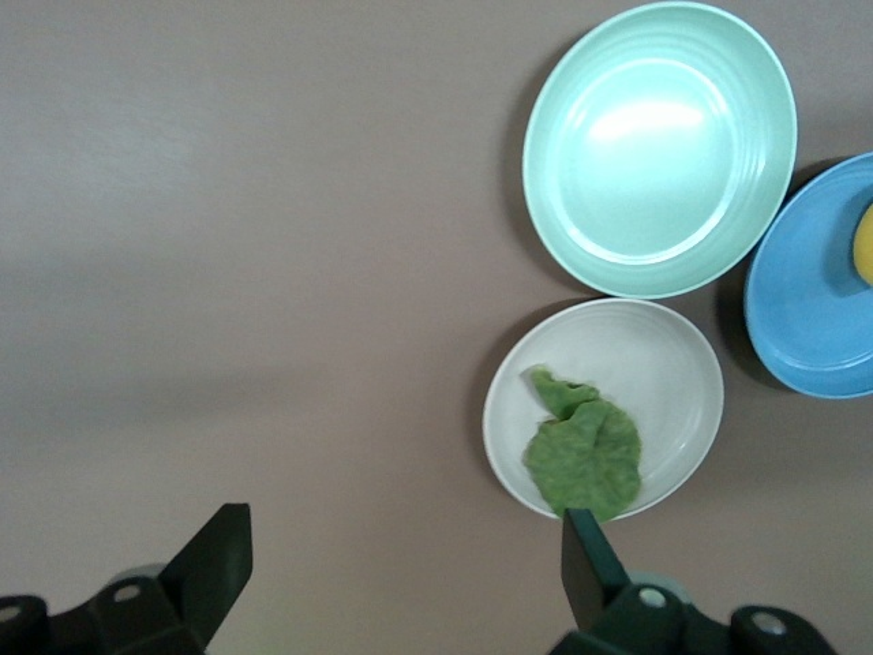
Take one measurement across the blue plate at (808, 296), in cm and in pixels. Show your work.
True size: about 16.9 cm
Opposite edges: (808, 184), (808, 393)
Size in pixels = 393 - 184 = 209 px
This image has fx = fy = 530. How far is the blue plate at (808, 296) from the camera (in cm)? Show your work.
Distance = focal length * true size / size in pixels = 530 * 16.9 / 209 = 42.9 cm
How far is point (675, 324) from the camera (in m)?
0.413
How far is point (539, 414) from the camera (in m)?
0.442
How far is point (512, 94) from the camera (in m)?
0.371
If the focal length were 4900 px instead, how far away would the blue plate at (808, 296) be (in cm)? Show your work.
Distance = focal length * true size / size in pixels = 4900 * 16.9 / 209 = 396.2 cm
